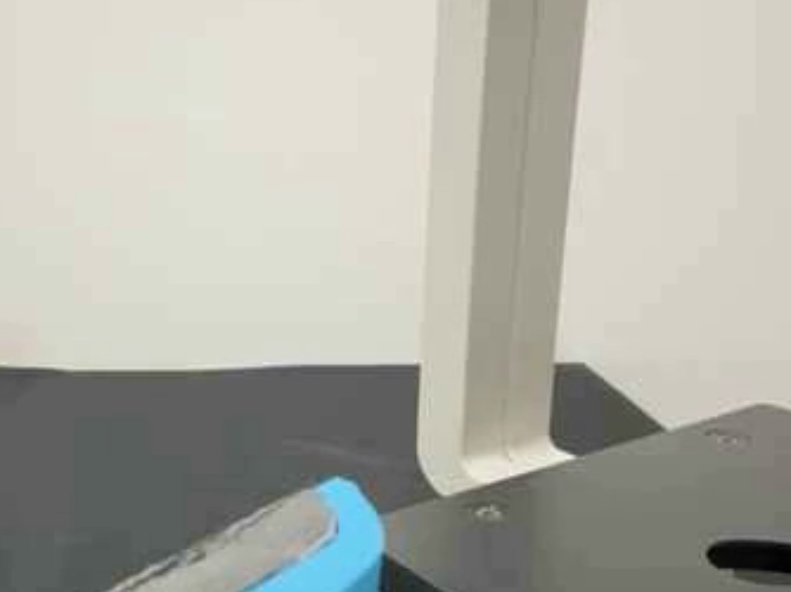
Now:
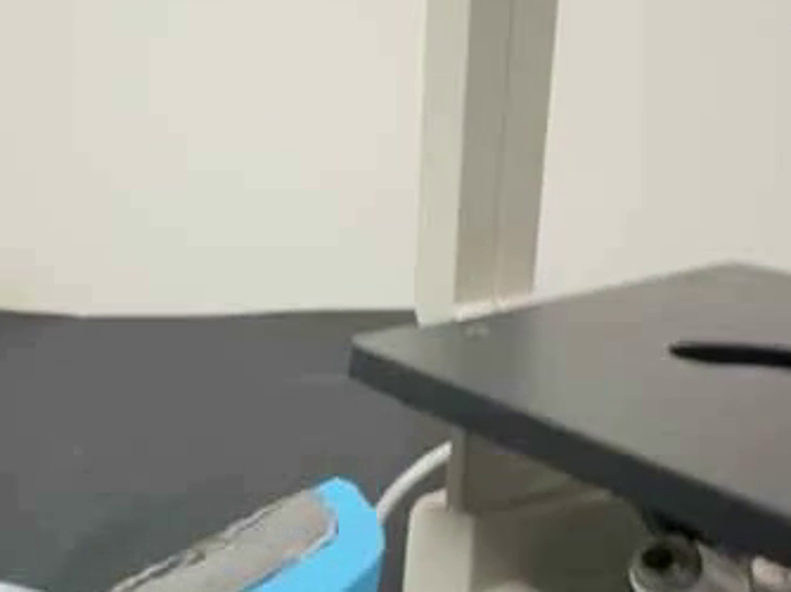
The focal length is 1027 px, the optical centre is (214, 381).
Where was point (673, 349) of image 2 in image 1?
[712, 551]
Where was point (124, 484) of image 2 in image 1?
[107, 574]
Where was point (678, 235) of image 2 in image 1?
[678, 295]
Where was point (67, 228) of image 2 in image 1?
[53, 283]
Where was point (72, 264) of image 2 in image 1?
[58, 319]
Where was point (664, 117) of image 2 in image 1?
[662, 176]
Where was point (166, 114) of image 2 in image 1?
[155, 169]
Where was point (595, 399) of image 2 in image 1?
out of view
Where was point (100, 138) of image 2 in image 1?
[87, 193]
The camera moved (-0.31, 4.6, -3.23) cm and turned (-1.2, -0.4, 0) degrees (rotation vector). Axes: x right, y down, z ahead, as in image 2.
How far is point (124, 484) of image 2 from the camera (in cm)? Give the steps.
Same point in image 1: (107, 574)
Lens distortion: small
Without the rotation = (107, 574) rotated by (1.2, 0.4, 0) degrees = (115, 552)
Parallax in y = 552 - 484 = 68 px
Pixels from centre = 552 - 381 = 171 px
Depth = (focal length * move down - pixels from centre * move ahead) / parallax = (1027 * 4.6 - 171 * (-3.23)) / 68 = (4724.2 - (-552.33)) / 68 = 5276.53 / 68 = 77.6 cm
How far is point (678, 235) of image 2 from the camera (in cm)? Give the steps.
Same point in image 1: (678, 295)
Lens distortion: small
Without the rotation = (678, 295) rotated by (1.2, 0.4, 0) degrees = (688, 273)
Parallax in y = 273 - 235 = 38 px
Pixels from centre = 273 - 381 = -108 px
Depth = (focal length * move down - pixels from centre * move ahead) / parallax = (1027 * 4.6 - (-108) * (-3.23)) / 38 = (4724.2 - 348.84) / 38 = 4375.36 / 38 = 115.1 cm
